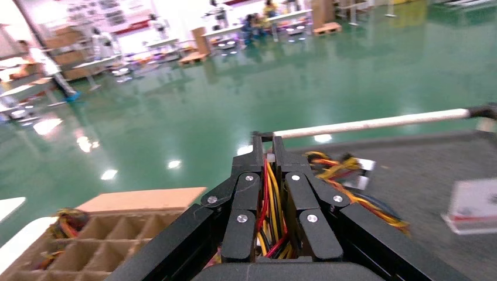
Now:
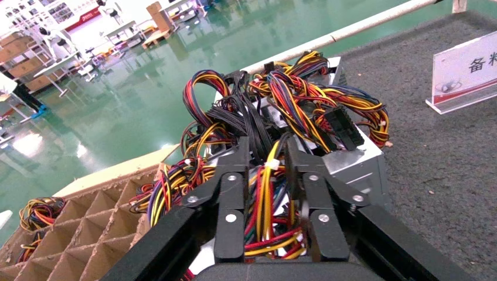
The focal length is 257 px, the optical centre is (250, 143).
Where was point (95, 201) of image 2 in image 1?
[119, 226]
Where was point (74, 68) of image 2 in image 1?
[111, 67]
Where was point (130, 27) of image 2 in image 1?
[172, 43]
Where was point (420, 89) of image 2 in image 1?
[439, 200]
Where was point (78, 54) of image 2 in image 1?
[119, 57]
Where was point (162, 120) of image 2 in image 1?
[180, 138]
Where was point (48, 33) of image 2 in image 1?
[98, 32]
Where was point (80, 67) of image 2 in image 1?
[117, 68]
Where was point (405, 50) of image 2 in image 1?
[430, 154]
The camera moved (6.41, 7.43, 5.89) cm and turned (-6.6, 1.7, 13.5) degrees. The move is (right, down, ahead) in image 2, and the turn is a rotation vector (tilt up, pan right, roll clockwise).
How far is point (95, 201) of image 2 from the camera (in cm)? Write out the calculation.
Match in image 1: (119, 226)
Lens distortion: small
Without the rotation = (119, 226) rotated by (6.6, -1.7, -13.5) degrees = (134, 224)
Shift in x = 134 − 95 = 39 px
Pixels from centre = 134 − 250 = -116 px
Depth = (focal length × move right − pixels from centre × move ahead) ÷ shift = (257 × 6.41 − (-116) × 5.89) ÷ 39 = (1647.37 − (-683.24)) ÷ 39 = 2330.61 ÷ 39 = 59.8 cm
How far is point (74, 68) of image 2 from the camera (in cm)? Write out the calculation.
Match in image 1: (111, 67)
Lens distortion: small
Without the rotation = (111, 67) rotated by (6.6, -1.7, -13.5) degrees = (78, 70)
Shift in x = 78 − 74 = 4 px, too small to triangulate
Depth ≈ 736.4 cm
